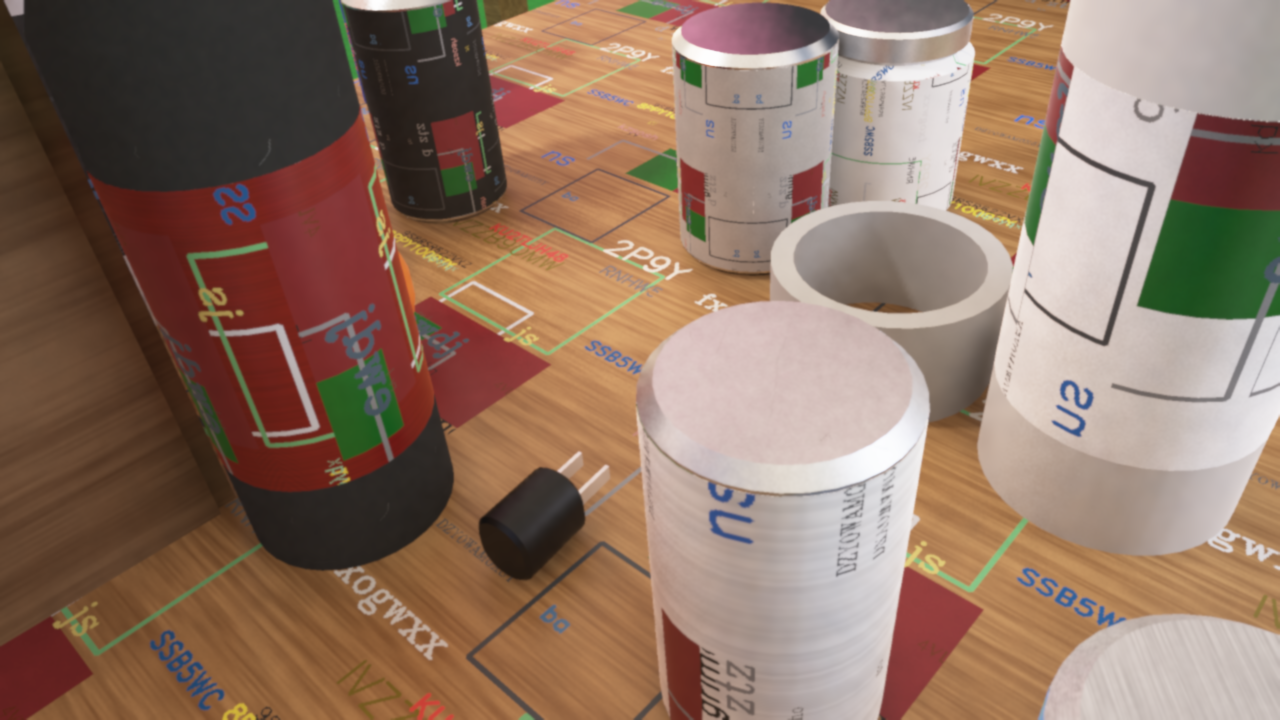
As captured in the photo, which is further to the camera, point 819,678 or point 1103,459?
point 1103,459

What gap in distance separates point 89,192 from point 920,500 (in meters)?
0.291

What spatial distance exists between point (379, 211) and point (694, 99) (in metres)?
0.180

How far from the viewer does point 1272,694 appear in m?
0.135

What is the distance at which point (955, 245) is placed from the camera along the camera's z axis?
0.404 m

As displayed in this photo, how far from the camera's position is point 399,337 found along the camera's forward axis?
31.0cm

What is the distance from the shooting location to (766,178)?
43.0 cm

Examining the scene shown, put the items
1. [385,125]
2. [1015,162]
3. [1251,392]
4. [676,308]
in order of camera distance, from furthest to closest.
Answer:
1. [1015,162]
2. [385,125]
3. [676,308]
4. [1251,392]

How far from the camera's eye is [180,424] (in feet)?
1.115

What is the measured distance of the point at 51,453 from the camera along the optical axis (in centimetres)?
30.7

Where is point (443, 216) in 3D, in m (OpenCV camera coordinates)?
(-0.107, -0.078, 0.520)

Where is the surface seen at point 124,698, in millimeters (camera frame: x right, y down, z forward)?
(-163, 107, 302)

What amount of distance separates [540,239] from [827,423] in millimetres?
328

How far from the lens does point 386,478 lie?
1.063ft

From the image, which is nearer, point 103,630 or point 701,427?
point 701,427

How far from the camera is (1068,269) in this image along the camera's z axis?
0.280 m

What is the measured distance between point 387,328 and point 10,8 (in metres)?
0.219
